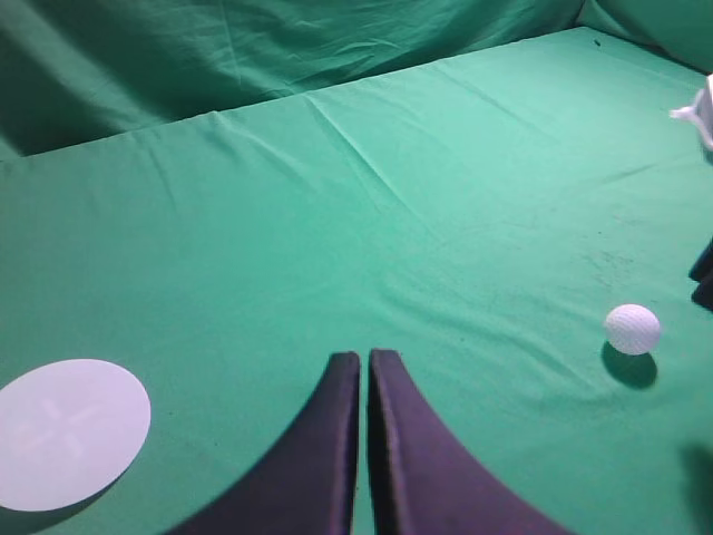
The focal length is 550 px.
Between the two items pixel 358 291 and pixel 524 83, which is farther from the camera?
pixel 524 83

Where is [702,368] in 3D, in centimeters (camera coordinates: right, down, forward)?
(27.2, 9.4, 43.5)

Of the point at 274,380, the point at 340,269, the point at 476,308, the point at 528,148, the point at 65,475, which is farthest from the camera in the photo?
the point at 528,148

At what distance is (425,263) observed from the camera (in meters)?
0.523

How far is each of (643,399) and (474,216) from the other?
0.235m

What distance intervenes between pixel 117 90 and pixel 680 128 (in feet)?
2.324

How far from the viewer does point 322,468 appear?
7.4 centimetres

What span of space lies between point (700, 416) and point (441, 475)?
0.420m

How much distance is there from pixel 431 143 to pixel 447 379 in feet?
1.119

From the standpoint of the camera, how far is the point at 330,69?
0.812 metres

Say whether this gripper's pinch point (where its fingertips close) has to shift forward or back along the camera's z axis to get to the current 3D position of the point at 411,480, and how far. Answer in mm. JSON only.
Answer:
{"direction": "back", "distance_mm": 49}

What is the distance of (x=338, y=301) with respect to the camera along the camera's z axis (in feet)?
1.607

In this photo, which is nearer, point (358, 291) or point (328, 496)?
point (328, 496)

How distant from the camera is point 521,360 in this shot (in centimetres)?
44.1

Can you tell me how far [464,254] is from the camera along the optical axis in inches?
20.94

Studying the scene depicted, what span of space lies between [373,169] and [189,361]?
12.13 inches

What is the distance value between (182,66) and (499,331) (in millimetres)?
525

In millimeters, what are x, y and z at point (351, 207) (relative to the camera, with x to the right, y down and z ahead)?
(-6, -44, 587)

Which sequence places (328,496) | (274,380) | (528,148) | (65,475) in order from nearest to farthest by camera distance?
(328,496), (65,475), (274,380), (528,148)

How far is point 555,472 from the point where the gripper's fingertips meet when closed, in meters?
0.311

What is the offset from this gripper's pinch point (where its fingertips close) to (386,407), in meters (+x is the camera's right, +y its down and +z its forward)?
(0.003, -0.005, -0.029)

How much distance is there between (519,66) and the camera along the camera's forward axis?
0.831 m

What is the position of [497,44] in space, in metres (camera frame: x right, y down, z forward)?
(0.230, -0.335, 0.901)

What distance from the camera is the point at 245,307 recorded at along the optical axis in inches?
19.10

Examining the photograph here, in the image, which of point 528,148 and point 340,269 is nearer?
point 340,269

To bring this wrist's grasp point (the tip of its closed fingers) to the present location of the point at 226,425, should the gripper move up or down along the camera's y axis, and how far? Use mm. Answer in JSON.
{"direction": "down", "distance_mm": 97}

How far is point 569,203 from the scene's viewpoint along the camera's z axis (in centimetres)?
58.9
